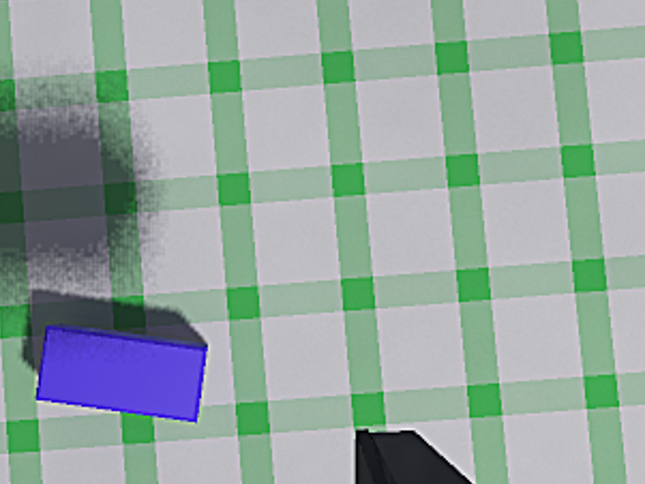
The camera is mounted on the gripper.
So how far is the spot at (266, 148) from the spot at (161, 193)? Use a full sentence. In the real scene, the spot at (266, 148) and the spot at (161, 193) are separated by 3.0 centimetres, point to point.
Depth to the block at (121, 371), please. Use a full sentence. From the lens, the block at (121, 371) is about 23.7 centimetres away.
Give me the depth of the spot at (116, 377). Use a full sentence. Looking through the camera, the spot at (116, 377) is about 23.6 centimetres away.
Quick check: how far is the block at (121, 371) from the spot at (468, 352)? Use a full sentence. Measured in 3D, the distance from the block at (121, 371) to the spot at (468, 352) is 9.1 centimetres.
How far back from the lens is the spot at (279, 228)? Use a full sentence. The camera sees the spot at (279, 228) at a depth of 26.8 centimetres.
